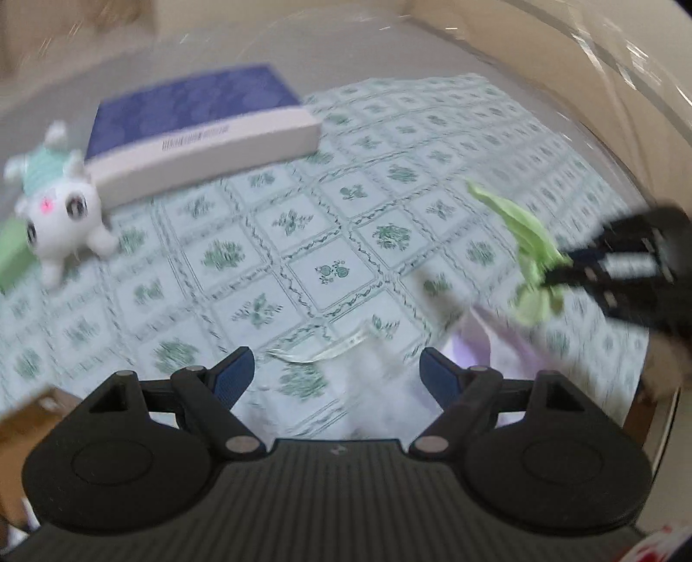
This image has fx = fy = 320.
The spot at pixel x=213, y=225 vs the green cloth at x=527, y=241, which is nearer the lens?

The green cloth at x=527, y=241.

how far away is the spot at pixel x=340, y=210 from the camera in this shot

Around 42.9 centimetres.

does the spot at pixel x=288, y=58 sit further than 200 centimetres away from the lens
Answer yes or no.

No.

Based on this photo, what's the distance between the green cloth at x=527, y=241 and the spot at pixel x=435, y=74?

Around 82.6 centimetres.

When you look at this photo, can you tell me which of the two, the spot at pixel x=303, y=18 or the spot at pixel x=435, y=74, is positioned farther away from the camera that took it?

The spot at pixel x=303, y=18.

Say whether the spot at pixel x=587, y=191 sits closer to the lens than the spot at pixel x=328, y=317 does. Answer yes or no.

No.

Work out how far the spot at pixel x=303, y=18 is from the spot at pixel x=213, y=225.

Around 108.6 centimetres.

What is the distance between the spot at pixel x=587, y=191 and the spot at pixel x=340, y=210, measured point to point?

Around 67.4 centimetres.

